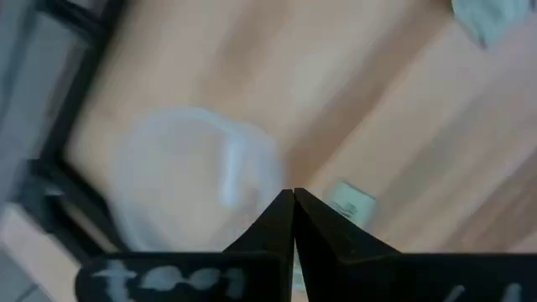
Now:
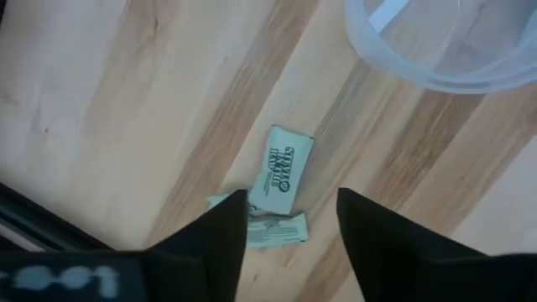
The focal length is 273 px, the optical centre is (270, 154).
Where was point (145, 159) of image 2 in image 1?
[218, 185]
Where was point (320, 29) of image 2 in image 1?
[410, 99]
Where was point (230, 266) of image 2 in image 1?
on the gripper
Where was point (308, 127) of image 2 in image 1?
[379, 189]
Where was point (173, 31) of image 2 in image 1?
[266, 77]
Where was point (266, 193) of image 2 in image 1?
hidden
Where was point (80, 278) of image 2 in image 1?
on the gripper
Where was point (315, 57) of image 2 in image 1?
[400, 124]
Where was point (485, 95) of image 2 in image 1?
out of view
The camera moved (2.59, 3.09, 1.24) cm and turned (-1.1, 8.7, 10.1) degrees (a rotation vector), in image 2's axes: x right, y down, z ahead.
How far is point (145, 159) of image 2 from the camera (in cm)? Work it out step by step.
Match in image 1: (218, 185)
Lens distortion: small
With the camera's turn undone = (218, 185) rotated by (1.1, -8.7, -10.1) degrees = (180, 194)
Shift in x = 180 - 145 = 35 px
Pixels from centre = 180 - 270 = -90 px
Depth = (focal length * move right - pixels from centre * move ahead) / shift = (273 * 2.59 - (-90) * 1.24) / 35 = (707.07 - (-111.6)) / 35 = 818.67 / 35 = 23.4 cm
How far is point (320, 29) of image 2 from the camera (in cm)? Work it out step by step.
Match in image 1: (410, 99)
Lens distortion: small
With the camera's turn undone = (410, 99) rotated by (1.1, -8.7, -10.1) degrees = (350, 78)
Shift in y = 78 - 29 = 49 px
Pixels from centre = 78 - 154 = -76 px
Depth = (focal length * move down - pixels from centre * move ahead) / shift = (273 * 3.09 - (-76) * 1.24) / 49 = (843.57 - (-94.24)) / 49 = 937.81 / 49 = 19.1 cm
